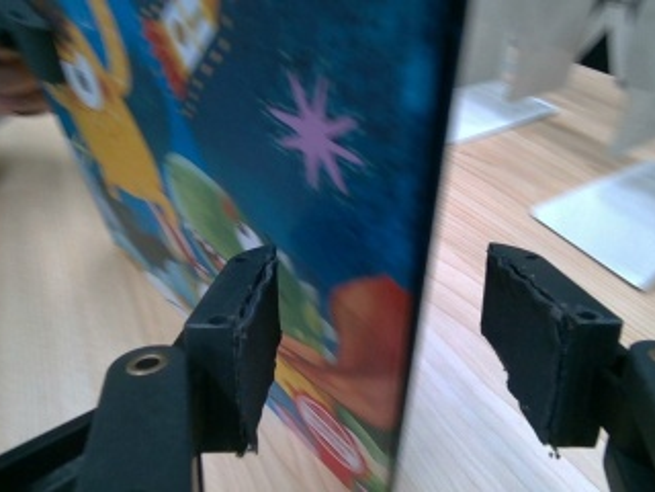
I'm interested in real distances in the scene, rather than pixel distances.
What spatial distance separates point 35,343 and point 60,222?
10.4cm

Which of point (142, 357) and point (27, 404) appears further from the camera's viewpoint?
point (27, 404)

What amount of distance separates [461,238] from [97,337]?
21.2 centimetres

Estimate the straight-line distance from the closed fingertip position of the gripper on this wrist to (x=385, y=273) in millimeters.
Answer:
18

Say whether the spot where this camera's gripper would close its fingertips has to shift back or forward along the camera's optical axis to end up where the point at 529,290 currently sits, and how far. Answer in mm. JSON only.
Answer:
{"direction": "back", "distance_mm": 34}

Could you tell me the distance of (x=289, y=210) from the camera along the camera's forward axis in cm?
10.8

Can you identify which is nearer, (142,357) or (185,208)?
(142,357)

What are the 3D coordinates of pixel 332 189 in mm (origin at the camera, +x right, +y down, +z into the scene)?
(1, -12, 96)

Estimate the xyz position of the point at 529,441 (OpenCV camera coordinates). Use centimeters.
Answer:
(8.3, 8.0, 17.9)

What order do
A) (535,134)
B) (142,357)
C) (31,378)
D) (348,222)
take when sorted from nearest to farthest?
(142,357) → (348,222) → (31,378) → (535,134)

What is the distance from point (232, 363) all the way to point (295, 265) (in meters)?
0.06

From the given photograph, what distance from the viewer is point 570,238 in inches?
10.57

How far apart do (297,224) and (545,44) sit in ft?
1.10

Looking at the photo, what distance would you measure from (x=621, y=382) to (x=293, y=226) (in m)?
0.08

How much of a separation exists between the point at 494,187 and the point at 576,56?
15.1 centimetres

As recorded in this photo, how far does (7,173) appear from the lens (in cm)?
35.3

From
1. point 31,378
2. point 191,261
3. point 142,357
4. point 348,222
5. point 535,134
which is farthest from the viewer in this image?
point 535,134

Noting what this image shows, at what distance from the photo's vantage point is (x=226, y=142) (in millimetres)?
123

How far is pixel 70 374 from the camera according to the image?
8.38 inches

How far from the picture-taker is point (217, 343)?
0.07 m

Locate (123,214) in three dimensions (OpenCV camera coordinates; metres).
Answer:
(-0.105, -0.016, 0.234)

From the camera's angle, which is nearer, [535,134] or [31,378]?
[31,378]

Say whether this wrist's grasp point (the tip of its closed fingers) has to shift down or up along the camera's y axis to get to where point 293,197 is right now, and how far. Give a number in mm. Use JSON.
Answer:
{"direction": "up", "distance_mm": 18}

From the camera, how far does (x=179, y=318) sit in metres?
0.23

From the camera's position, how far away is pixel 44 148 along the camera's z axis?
0.38 metres

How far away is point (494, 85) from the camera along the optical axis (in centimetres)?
45.1

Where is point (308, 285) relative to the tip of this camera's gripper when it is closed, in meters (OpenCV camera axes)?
(-0.019, 0.004, 0.010)
